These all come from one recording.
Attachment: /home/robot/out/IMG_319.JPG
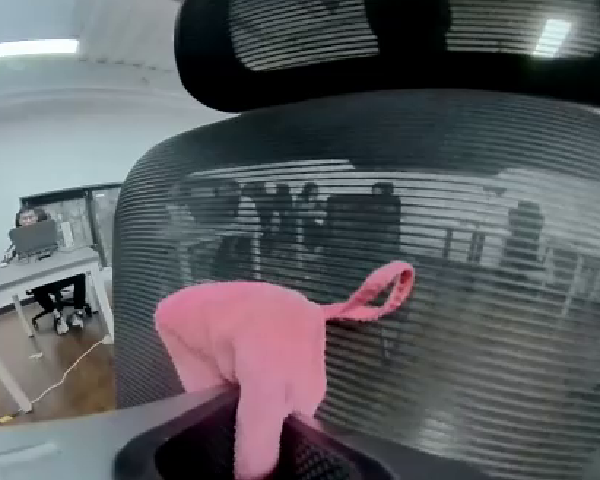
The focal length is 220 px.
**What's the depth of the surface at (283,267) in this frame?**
approximately 12.8 centimeters

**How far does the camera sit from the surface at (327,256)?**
approximately 12.4 centimeters

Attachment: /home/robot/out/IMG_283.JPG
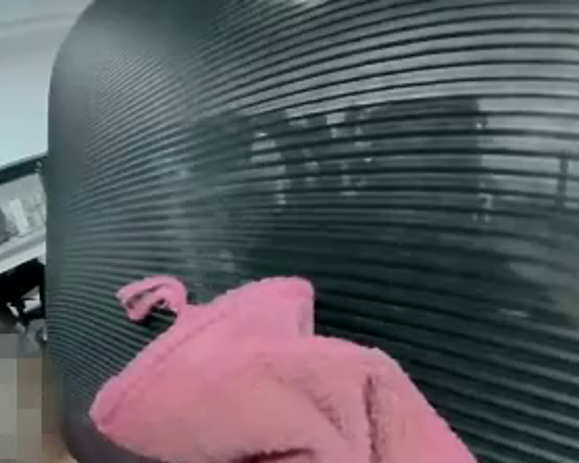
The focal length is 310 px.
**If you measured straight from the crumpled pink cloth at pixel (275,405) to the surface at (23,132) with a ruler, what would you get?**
approximately 370.3 centimeters

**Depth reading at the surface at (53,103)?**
approximately 25.1 centimeters

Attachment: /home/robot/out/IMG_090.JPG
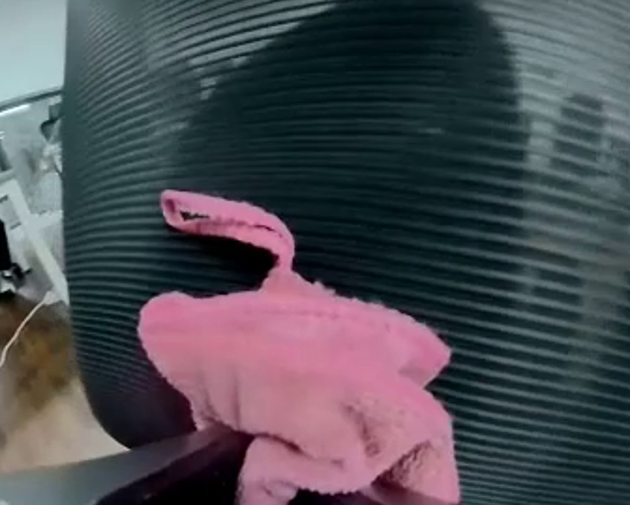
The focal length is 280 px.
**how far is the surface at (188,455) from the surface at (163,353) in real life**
approximately 3.4 centimeters

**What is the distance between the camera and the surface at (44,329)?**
approximately 96.8 centimeters

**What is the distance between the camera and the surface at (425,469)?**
approximately 7.0 centimeters

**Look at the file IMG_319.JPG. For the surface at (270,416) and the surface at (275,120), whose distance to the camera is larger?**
the surface at (275,120)

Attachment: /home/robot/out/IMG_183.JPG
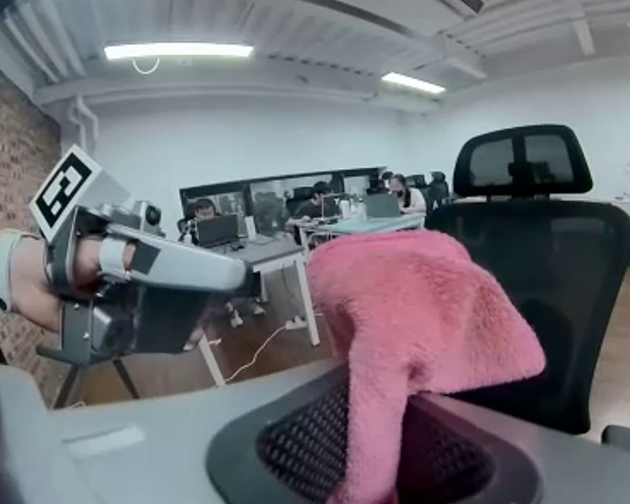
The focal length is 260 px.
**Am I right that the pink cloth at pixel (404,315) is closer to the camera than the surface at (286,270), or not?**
yes

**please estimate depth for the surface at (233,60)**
approximately 269.8 centimeters

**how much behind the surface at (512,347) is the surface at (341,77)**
approximately 326.9 centimeters

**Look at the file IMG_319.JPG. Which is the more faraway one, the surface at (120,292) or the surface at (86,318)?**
the surface at (86,318)

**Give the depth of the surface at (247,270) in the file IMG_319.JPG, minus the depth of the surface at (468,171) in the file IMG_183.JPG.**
-41.8 centimeters

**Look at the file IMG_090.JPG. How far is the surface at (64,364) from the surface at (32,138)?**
approximately 279.9 centimeters

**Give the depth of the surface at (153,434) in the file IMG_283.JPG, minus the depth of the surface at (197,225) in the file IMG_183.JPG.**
-204.0 centimeters

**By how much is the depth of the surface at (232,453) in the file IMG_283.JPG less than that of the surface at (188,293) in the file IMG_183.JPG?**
9.3 centimeters

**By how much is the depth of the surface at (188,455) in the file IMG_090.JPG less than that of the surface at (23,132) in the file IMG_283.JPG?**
250.1 centimeters

